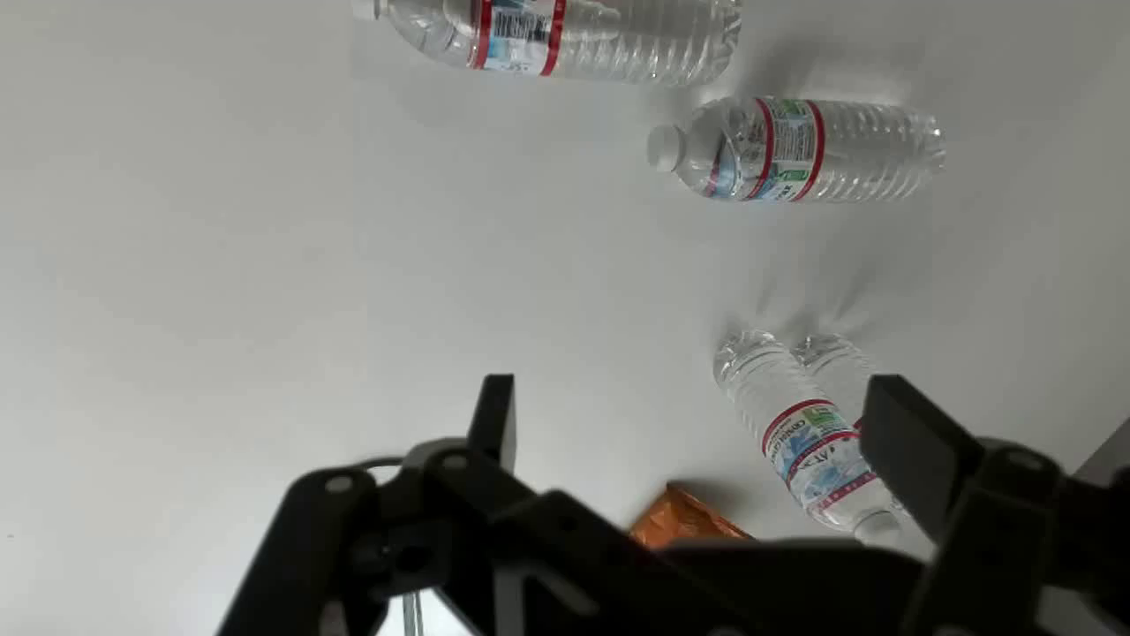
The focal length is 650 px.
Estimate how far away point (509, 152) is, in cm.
41.1
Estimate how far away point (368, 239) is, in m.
0.417
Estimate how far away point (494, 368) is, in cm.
50.0
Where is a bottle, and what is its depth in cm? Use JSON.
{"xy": [763, 148], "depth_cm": 38.8}
